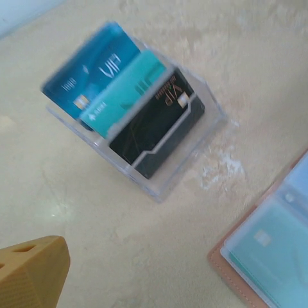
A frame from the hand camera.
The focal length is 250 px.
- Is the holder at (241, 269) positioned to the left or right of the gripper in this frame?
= right
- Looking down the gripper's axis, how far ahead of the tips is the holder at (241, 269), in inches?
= 2.3
